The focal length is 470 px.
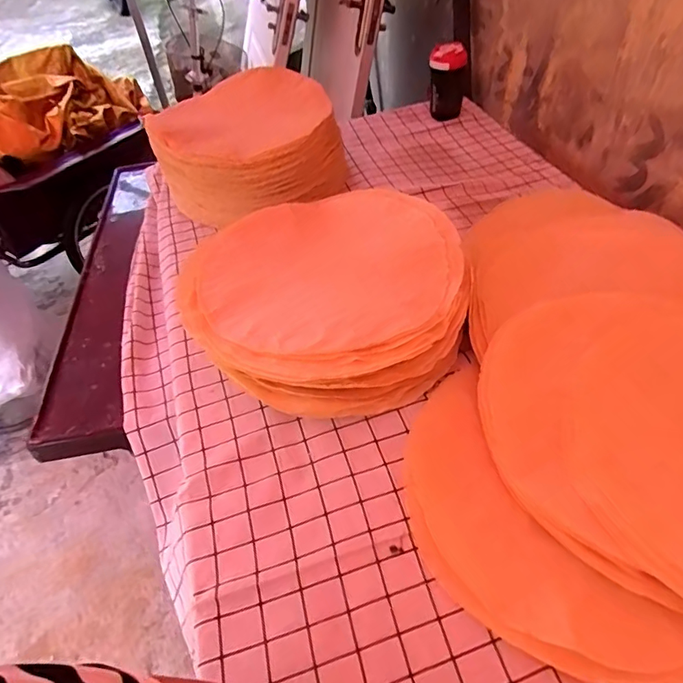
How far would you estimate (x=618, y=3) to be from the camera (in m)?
0.872

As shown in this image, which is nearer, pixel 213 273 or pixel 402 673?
pixel 402 673

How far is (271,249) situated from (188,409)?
0.259 meters

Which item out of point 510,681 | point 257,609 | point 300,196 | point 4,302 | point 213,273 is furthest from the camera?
point 4,302

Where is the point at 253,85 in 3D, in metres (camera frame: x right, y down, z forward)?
(-0.180, -0.527, 0.975)

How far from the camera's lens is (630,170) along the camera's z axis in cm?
94.4

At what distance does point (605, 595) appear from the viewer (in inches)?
17.82

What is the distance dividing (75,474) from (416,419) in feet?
4.175

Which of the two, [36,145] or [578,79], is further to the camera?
[36,145]

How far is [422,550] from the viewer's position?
1.655 feet

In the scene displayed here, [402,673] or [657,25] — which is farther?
[657,25]

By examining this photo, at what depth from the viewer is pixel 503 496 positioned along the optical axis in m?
0.522

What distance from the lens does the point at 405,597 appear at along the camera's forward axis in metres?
0.477

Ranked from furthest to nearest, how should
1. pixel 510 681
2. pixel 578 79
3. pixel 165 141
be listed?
pixel 578 79
pixel 165 141
pixel 510 681

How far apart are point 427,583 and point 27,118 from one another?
76.57 inches

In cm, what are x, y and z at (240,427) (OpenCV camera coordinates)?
(-13.1, 11.1, 61.5)

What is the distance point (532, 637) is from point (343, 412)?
0.298 m

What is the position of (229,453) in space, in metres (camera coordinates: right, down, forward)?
(-0.139, 0.139, 0.586)

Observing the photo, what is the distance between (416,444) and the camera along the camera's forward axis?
1.885ft

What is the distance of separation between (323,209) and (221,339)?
28.7 cm

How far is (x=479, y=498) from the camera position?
52.4 centimetres

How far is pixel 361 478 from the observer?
55.8 centimetres

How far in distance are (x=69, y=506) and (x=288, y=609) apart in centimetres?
119.5
